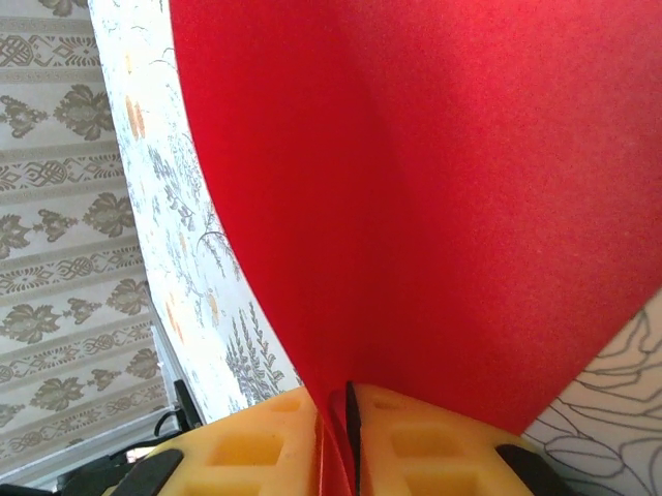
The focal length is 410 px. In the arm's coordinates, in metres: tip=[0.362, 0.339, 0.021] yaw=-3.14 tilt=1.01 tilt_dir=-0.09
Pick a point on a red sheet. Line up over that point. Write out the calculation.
Red sheet: pixel (432, 173)
Going straight down, the gripper lands at: (364, 389)
Gap right in the picture ≈ 0.017 m
Gap up in the picture ≈ 0.054 m
Picture right, in the arm's axes = (cos(yaw), sin(yaw)) = (cos(-3.14), sin(-3.14)) = (-1.000, -0.002)
Picture up, in the arm's axes = (-sin(yaw), cos(yaw)) = (0.002, -1.000)
Move = gap right · picture right + gap up · picture up = 0.017 · (-1.000, -0.002) + 0.054 · (0.002, -1.000) = (-0.017, -0.054) m
Goal = tip + move = (0.362, 0.339) + (-0.017, -0.054) = (0.345, 0.285) m
Length of the move = √((-0.017)² + (-0.054)²) = 0.057 m
Lined up already (within 0.02 m)? 0.057 ≥ 0.02, so no
